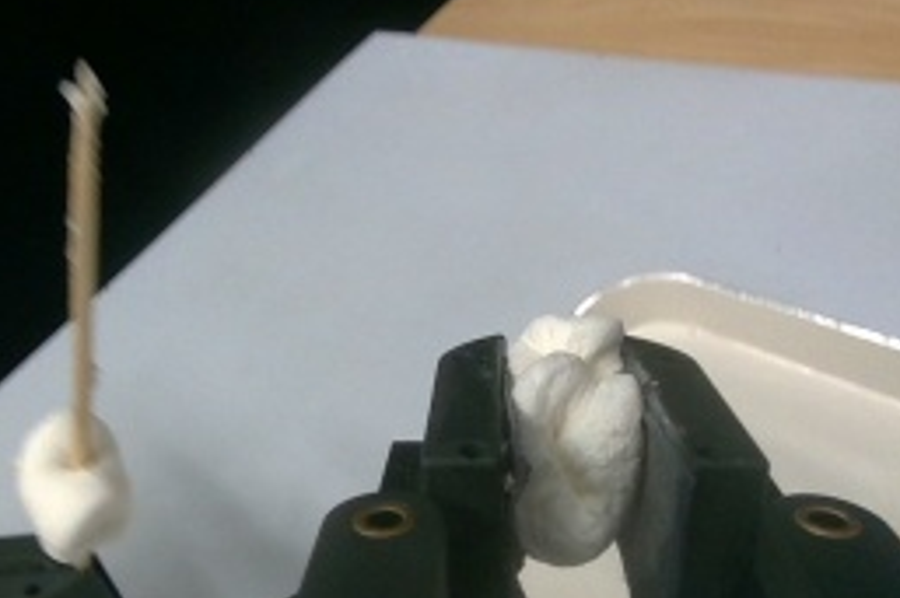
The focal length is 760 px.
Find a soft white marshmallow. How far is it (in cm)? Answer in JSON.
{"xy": [576, 400], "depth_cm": 9.1}
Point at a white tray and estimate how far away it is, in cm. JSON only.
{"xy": [898, 428], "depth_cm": 21.4}
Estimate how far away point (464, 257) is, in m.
0.341
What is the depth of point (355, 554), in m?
0.065
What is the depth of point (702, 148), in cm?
32.1
